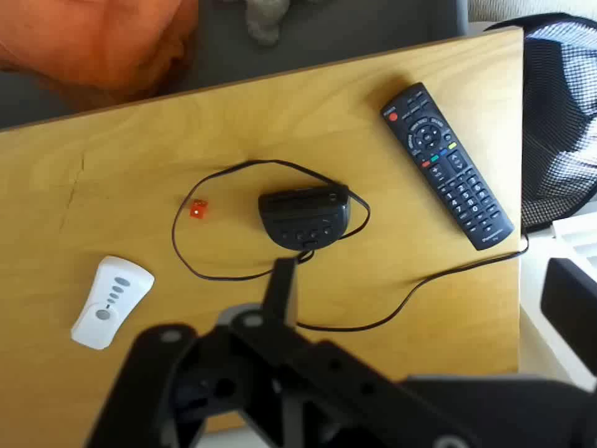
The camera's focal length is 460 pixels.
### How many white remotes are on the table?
Just one

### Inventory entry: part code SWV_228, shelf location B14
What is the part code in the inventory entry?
The part code is SWV_228.

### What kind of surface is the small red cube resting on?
A light wooden tabletop

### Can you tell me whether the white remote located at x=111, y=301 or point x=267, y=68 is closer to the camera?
The white remote located at x=111, y=301

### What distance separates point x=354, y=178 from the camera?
522 mm

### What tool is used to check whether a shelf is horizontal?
A spirit level

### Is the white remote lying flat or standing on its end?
The white remote is lying flat.

